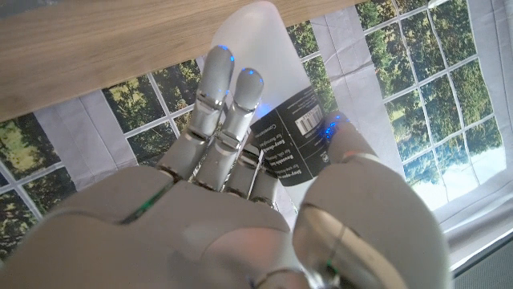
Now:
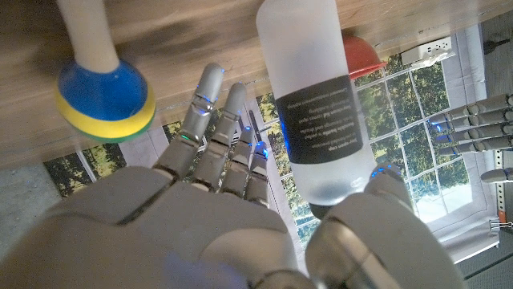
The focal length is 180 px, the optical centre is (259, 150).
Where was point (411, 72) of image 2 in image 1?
[429, 11]
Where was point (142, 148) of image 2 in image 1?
[74, 125]
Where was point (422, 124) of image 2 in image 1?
[445, 76]
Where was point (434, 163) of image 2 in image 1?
[461, 124]
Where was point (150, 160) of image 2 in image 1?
[88, 142]
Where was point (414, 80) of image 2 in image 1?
[433, 21]
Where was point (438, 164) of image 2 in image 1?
[465, 125]
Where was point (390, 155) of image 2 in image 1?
[409, 116]
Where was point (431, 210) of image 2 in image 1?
[460, 183]
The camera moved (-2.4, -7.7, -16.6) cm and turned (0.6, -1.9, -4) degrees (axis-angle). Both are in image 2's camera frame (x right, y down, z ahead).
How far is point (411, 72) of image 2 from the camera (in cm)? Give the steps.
In image 1: (429, 11)
Lens distortion: small, but non-square pixels can throw off triangulation
Estimated depth ≈ 72.3 cm
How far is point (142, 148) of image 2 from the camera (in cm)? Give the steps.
In image 1: (74, 125)
Lens distortion: small
Corrected for the turn = (74, 125) rotated by (-0.6, 1.9, 4) degrees = (88, 115)
Shift in x = 88 − 142 = -54 px
Pixels from centre = 88 − 259 = -171 px
Depth = (focal length × move right − pixels from centre × move ahead) ÷ shift = (180 × (-2.4) − (-171) × (-16.6)) ÷ (-54) = (-432 − 2838.6) ÷ (-54) = -3270.6 ÷ (-54) = 60.6 cm
